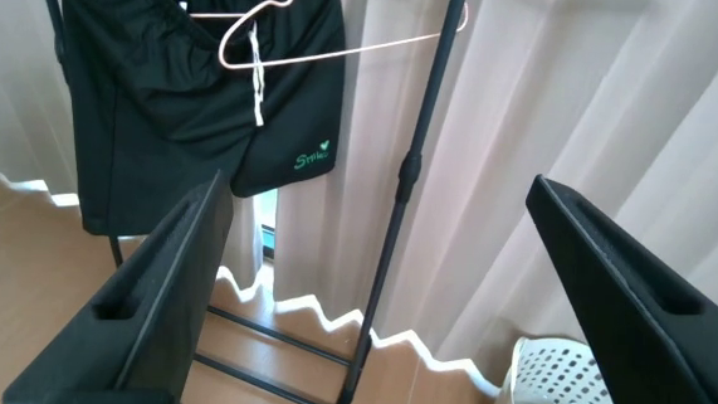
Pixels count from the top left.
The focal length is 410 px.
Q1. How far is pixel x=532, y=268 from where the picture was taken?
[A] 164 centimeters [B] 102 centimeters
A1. B

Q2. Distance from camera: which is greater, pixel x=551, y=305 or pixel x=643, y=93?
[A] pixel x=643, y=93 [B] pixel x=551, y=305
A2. B

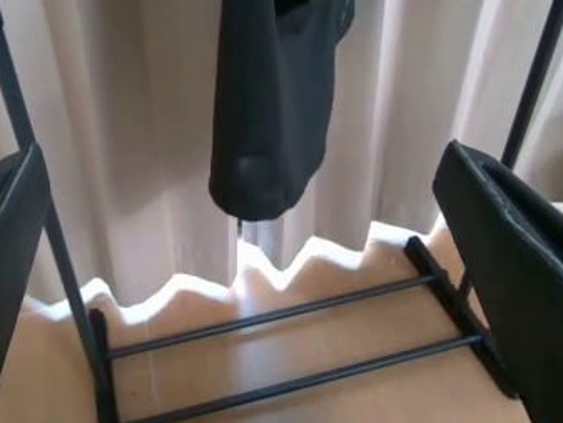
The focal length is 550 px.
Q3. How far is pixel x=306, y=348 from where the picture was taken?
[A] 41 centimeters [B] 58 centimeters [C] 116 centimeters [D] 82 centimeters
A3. C

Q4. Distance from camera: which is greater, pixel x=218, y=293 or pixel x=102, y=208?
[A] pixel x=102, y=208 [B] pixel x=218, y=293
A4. B

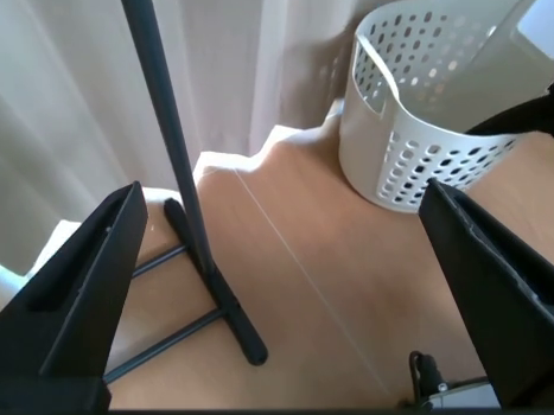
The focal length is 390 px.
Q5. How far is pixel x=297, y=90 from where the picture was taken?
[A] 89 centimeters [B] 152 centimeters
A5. A

